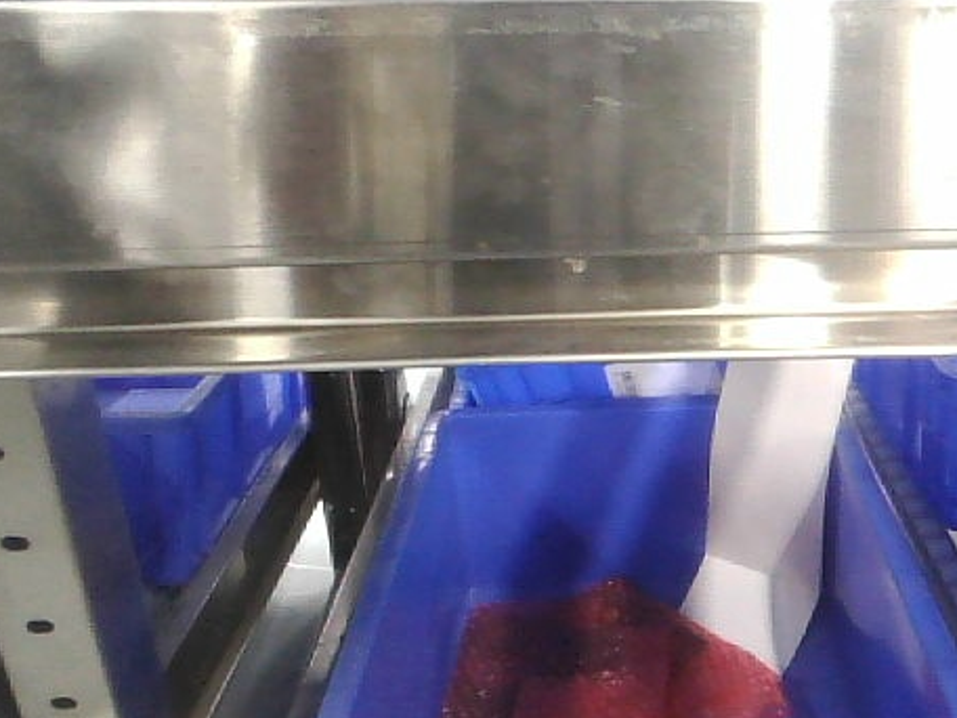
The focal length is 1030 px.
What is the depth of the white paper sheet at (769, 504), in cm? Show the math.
Opposite edges: (712, 494), (826, 514)
True span: about 9.9 cm
Apparent span = sqrt((826 - 712)^2 + (514 - 494)^2) = 116 px
Depth = focal length * true span / apparent span = 1030 * 9.9 / 116 = 87.9 cm
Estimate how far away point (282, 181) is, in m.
0.267
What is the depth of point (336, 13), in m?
0.256
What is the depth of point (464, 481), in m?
0.894
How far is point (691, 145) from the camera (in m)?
0.267
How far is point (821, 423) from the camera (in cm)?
83.2
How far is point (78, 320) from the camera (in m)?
0.305
